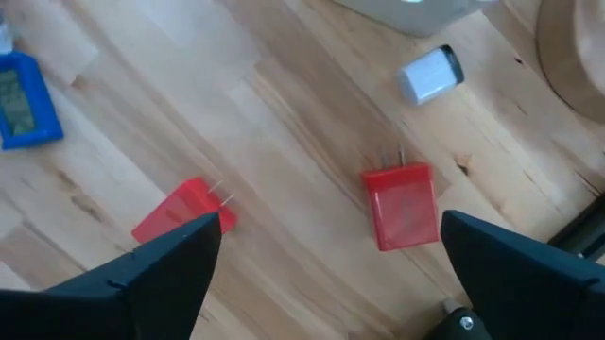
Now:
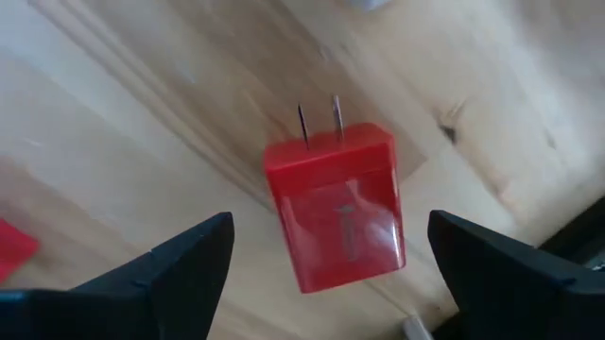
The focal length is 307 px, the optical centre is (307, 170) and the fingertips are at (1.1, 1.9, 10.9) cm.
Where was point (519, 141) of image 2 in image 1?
[508, 176]
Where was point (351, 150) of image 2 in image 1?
[408, 169]
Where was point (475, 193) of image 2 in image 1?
[484, 208]
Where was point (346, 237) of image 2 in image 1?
[406, 217]
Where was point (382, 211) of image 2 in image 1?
[426, 204]
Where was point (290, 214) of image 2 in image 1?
[376, 200]
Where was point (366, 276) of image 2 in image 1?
[417, 243]
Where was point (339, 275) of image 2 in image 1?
[402, 241]
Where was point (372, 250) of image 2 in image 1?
[420, 227]
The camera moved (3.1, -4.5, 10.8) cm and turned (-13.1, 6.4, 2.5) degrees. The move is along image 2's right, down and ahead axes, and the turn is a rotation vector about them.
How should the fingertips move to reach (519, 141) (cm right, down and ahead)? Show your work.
Match in image 1: (508, 176)
Lens distortion: small
Without the rotation = (508, 176) rotated by (13.1, -6.4, -2.5) degrees = (465, 99)
Shift in x = 465 - 519 = -54 px
Pixels from centre = 465 - 307 = 158 px
Depth = (focal length · move right - pixels from centre · move ahead) / shift = (307 · 3.1 - 158 · 10.8) / (-54) = (951.7 - 1706.4) / (-54) = -754.7 / (-54) = 14.0 cm
Right of the camera ≈ 9.8 cm
Down from the camera ≈ -1.4 cm
Offset = (right, down, depth) - fingertips = (9.8, -1.4, 14.0) - (1.1, 1.9, 10.9) = (8.7, -3.3, 3.1) cm
Between the fingers? no
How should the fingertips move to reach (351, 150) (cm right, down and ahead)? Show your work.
Match in image 1: (408, 169)
Lens distortion: small
Without the rotation = (408, 169) rotated by (13.1, -6.4, -2.5) degrees = (372, 95)
Shift in y = 95 - 150 = -55 px
Pixels from centre = 95 - 170 = -75 px
Depth = (focal length · move down - pixels from centre · move ahead) / shift = (307 · (-4.5) - (-75) · 10.8) / (-55) = (-1381.5 - (-810)) / (-55) = -571.5 / (-55) = 10.4 cm
Right of the camera = (x - centre x) · depth / focal length = (351 - 307) · 10.4 / 307 = 1.5 cm
Down from the camera = (y - centre y) · depth / focal length = (150 - 170) · 10.4 / 307 = -0.7 cm
Offset = (right, down, depth) - fingertips = (1.5, -0.7, 10.4) - (1.1, 1.9, 10.9) = (0.4, -2.6, -0.5) cm
Between the fingers? no
